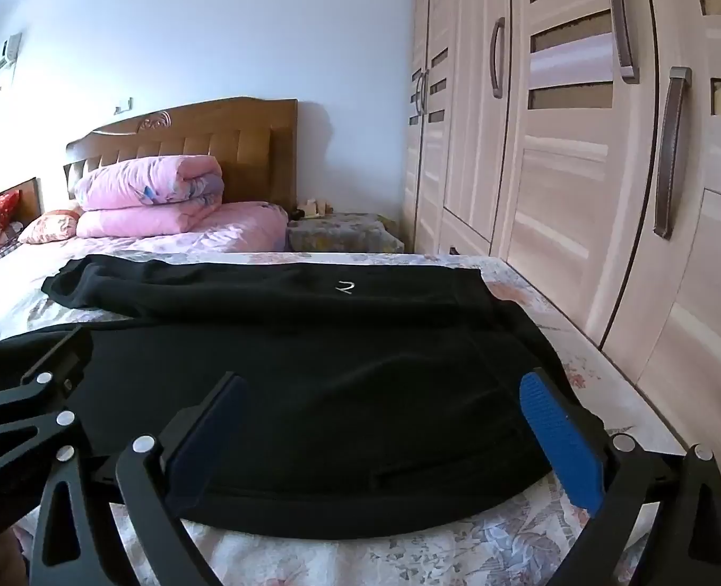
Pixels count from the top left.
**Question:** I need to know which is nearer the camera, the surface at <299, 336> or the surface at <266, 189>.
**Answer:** the surface at <299, 336>

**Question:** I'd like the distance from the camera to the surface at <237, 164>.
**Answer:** 61 in

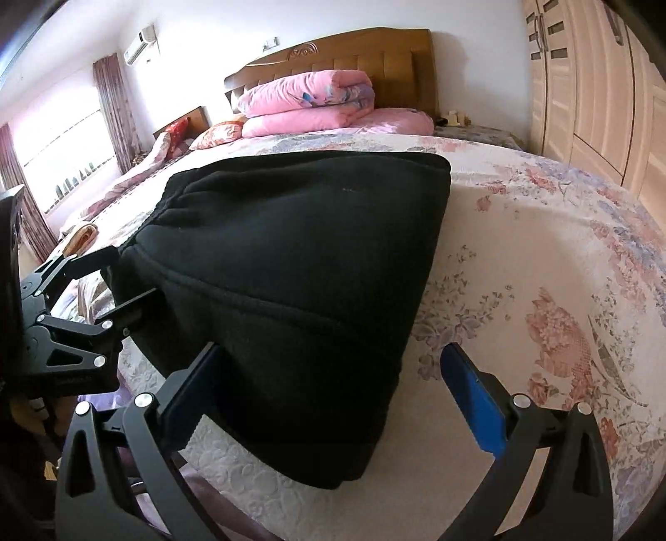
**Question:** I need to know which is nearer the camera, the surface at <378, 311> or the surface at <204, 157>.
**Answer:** the surface at <378, 311>

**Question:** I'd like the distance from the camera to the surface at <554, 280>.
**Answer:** 6 in

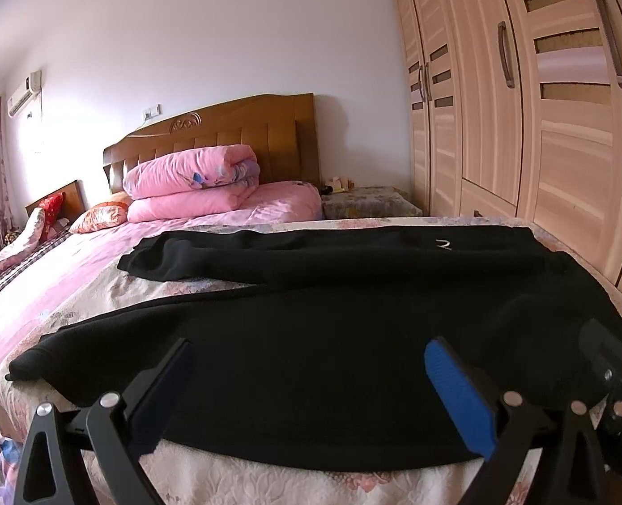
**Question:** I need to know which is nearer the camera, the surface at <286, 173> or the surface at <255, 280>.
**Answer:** the surface at <255, 280>

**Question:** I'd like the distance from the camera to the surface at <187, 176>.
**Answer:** 46 in

